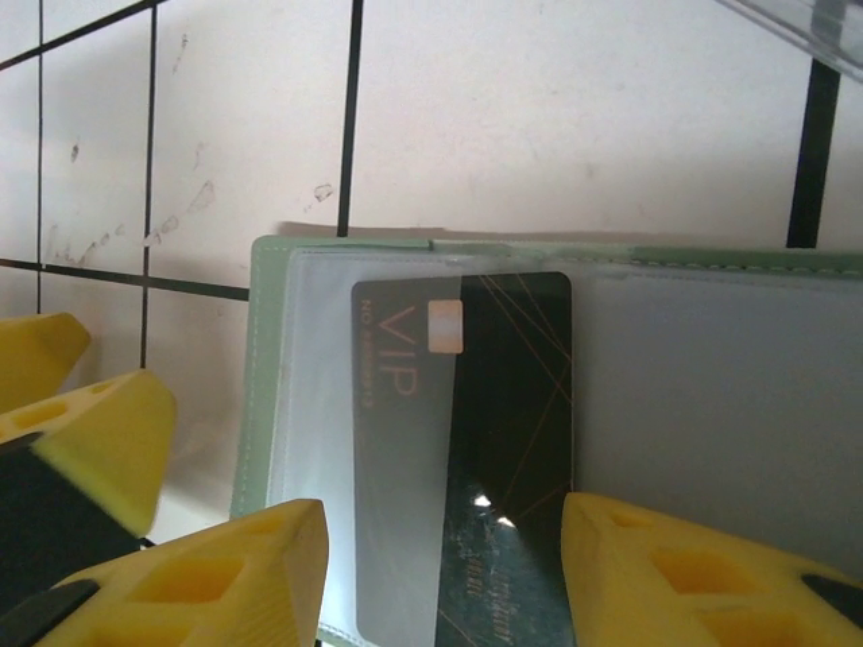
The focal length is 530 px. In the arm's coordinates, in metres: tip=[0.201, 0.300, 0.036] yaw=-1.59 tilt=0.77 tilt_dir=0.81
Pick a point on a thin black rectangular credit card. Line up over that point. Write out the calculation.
Thin black rectangular credit card: pixel (463, 357)
Spot straight below the gripper: (492, 500)
Error right in the picture ≈ -0.006 m
Error up in the picture ≈ 0.029 m
Picture right, in the arm's axes = (cos(yaw), sin(yaw)) = (cos(-1.59), sin(-1.59)) = (-0.019, -1.000)
Picture up, in the arm's axes = (-sin(yaw), cos(yaw)) = (1.000, -0.019)
Move = error right × picture right + error up × picture up = -0.006 × (-0.019, -1.000) + 0.029 × (1.000, -0.019) = (0.029, 0.005) m
New position = tip + move = (0.201, 0.300) + (0.029, 0.005) = (0.230, 0.305) m
Distance to move = √(0.029² + 0.005²) = 0.029 m
Lined up before moving (within 0.02 m)? 0.029 ≥ 0.02, so no
